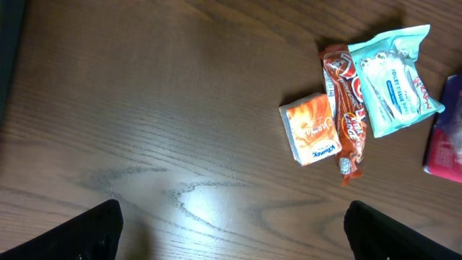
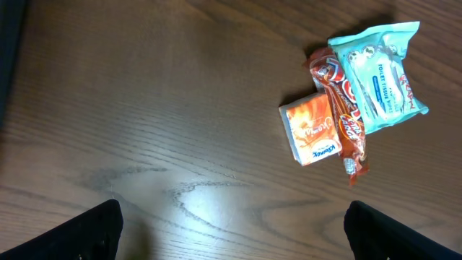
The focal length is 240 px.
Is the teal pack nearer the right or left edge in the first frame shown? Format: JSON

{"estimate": "right"}

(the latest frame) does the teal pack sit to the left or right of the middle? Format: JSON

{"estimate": "right"}

